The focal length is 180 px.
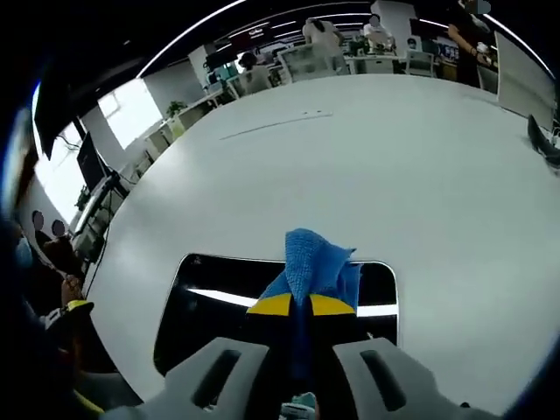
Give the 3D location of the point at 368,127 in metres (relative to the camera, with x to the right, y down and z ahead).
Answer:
(0.145, -0.157, 0.291)

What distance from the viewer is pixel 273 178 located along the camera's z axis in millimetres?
258

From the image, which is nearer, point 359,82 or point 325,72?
point 359,82

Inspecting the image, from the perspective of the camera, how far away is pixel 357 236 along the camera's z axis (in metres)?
0.161

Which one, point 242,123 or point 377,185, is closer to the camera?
point 377,185

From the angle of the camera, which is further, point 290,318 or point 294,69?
point 294,69

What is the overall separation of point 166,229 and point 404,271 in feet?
1.087

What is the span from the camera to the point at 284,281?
4.33 inches

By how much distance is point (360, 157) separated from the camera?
0.779ft

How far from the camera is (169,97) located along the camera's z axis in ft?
11.011

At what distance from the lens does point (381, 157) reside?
0.225 metres

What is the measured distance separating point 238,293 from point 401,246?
152mm

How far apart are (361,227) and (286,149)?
0.663 ft

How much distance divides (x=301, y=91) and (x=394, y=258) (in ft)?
2.299

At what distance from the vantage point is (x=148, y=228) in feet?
0.937

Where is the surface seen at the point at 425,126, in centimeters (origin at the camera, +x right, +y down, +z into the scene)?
(26.3, -16.7, 25.6)

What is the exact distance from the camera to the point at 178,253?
215 mm

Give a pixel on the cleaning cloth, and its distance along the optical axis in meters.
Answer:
(313,267), 0.112 meters

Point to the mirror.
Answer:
[219, 306]
